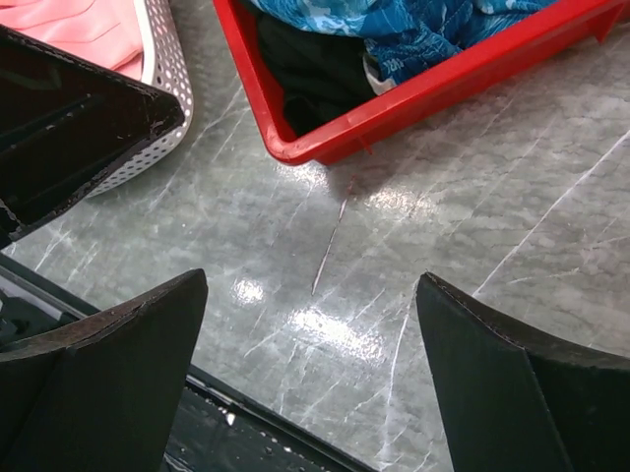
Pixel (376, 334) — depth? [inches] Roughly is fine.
Roughly 12 in

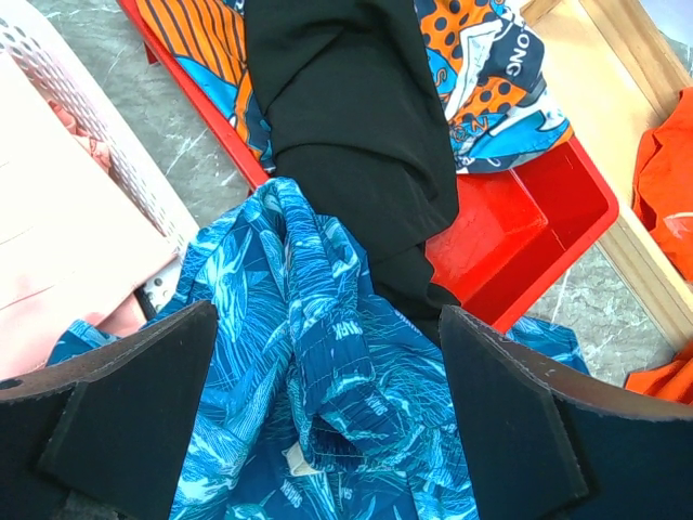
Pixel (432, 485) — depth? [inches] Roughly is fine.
Roughly 14 in

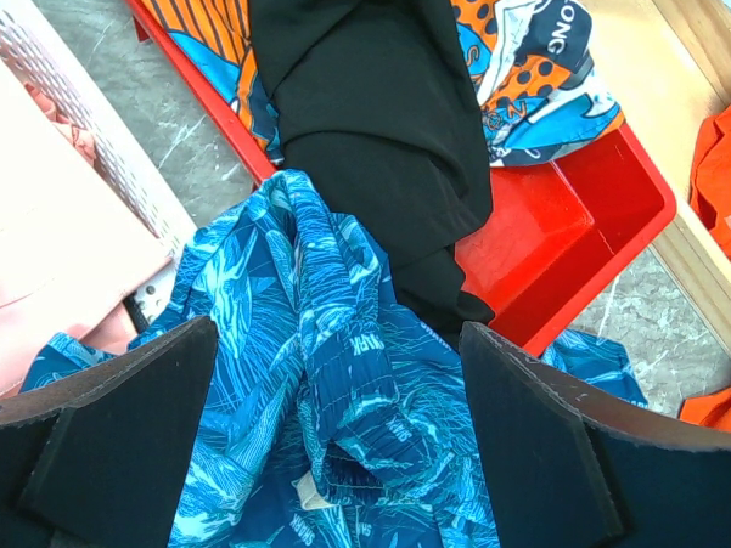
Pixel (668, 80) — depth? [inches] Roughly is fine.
Roughly 21 in

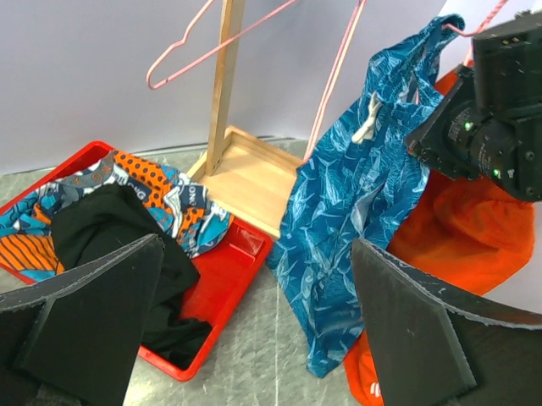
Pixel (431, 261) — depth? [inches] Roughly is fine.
Roughly 19 in

